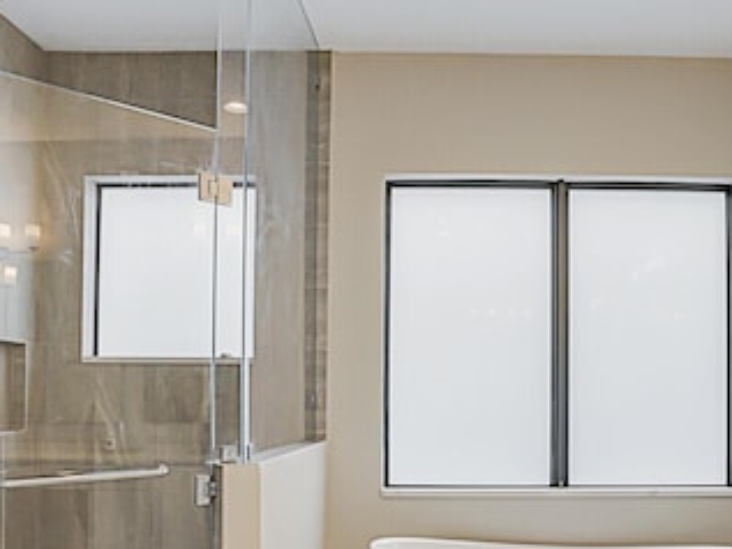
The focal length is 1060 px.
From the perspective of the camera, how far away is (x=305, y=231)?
176 inches

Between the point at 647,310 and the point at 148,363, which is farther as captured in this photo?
the point at 647,310

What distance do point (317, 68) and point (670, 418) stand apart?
221cm

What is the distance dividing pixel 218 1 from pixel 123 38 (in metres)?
1.09

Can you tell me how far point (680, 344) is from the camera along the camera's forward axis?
4711 mm

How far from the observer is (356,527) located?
15.0 ft

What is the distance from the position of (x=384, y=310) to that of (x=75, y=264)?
6.23 ft

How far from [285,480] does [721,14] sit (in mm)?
2492

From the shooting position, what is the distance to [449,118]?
475 centimetres

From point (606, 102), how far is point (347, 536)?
2231 millimetres

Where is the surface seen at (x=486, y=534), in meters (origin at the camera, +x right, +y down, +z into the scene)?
(0.52, 1.14, 4.55)

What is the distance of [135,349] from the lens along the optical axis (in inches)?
120

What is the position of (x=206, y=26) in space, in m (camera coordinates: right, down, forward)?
(-0.56, -0.87, 3.92)

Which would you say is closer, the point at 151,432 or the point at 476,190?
the point at 151,432

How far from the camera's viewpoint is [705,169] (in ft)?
15.3

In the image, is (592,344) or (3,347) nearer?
(3,347)

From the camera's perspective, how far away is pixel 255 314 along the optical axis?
351 cm

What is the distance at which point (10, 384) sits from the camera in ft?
9.43

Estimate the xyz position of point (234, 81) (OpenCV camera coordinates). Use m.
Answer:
(-0.39, -0.58, 3.32)

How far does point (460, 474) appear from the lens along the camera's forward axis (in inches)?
185

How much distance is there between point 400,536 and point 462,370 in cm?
79
